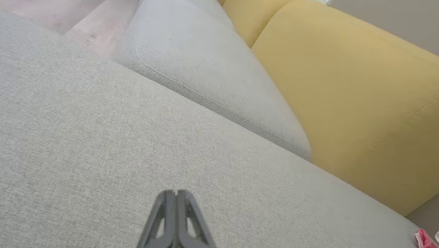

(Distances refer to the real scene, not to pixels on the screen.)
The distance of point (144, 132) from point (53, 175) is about 5.0in.
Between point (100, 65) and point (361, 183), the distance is 27.9in.
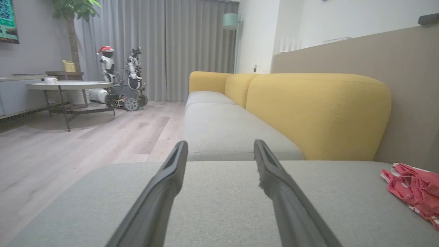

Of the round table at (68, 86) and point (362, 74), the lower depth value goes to point (362, 74).
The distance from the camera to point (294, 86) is 37.3in.
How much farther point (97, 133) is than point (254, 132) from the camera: 30.5in.
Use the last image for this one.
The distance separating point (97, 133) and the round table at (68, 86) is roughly 20.6in.
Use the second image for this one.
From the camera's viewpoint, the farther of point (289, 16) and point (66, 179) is point (289, 16).
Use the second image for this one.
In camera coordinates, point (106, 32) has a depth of 123.5in.
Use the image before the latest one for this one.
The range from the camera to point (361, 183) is 32.2in.
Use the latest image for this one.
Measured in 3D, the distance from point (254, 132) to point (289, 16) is 64.7in.
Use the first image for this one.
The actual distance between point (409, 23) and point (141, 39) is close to 44.2in.
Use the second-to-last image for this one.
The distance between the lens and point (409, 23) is 52.9in.
